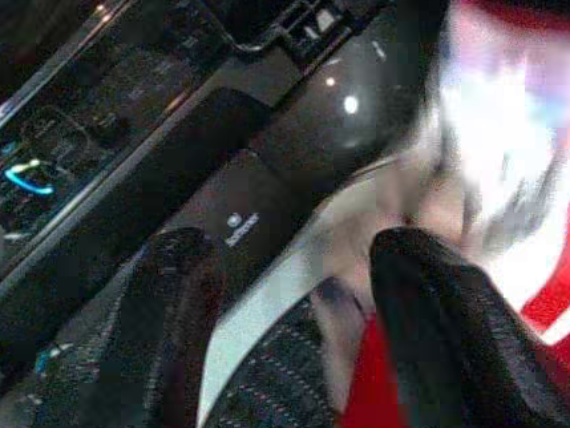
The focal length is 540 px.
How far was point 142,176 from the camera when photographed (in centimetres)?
33.5

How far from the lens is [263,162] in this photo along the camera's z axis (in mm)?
359

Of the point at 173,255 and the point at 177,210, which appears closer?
the point at 173,255

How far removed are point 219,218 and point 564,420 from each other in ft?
1.034

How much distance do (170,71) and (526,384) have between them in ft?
0.938

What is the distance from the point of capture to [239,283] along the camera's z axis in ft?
1.321

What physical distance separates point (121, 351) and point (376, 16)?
29.1 cm

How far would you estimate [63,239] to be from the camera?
0.335m

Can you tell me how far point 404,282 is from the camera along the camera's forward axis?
82mm

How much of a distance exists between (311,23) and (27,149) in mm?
185

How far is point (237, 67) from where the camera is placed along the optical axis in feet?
1.042

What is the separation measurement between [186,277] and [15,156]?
0.916 ft

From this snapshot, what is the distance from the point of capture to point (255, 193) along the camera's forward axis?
36.5 cm

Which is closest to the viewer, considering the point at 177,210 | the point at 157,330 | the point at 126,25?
the point at 157,330

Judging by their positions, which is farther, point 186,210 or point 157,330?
point 186,210

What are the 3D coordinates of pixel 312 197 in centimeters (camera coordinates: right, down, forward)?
(1.9, -1.1, 37.7)

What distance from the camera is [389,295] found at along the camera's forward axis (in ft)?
0.290

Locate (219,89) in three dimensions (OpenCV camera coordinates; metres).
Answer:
(-0.039, -0.075, 0.323)

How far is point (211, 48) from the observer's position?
0.312 metres

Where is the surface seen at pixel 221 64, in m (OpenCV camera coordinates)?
(-0.038, -0.088, 0.316)

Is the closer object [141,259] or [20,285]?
[141,259]

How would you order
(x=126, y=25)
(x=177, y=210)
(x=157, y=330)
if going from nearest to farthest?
(x=157, y=330), (x=126, y=25), (x=177, y=210)
